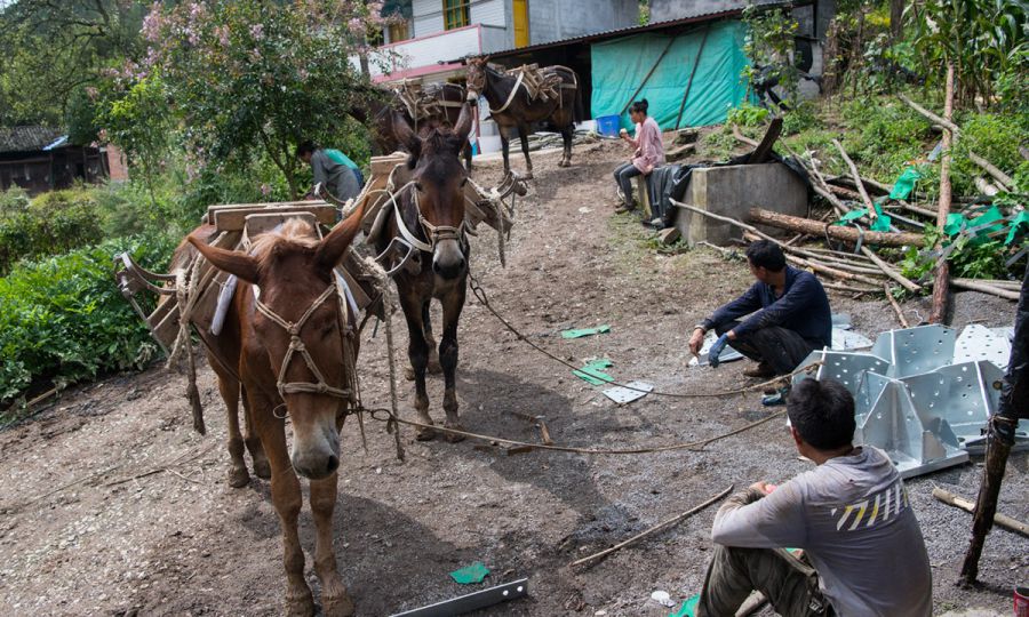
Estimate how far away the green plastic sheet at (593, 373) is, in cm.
687.9
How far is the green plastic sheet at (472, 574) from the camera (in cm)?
399.0
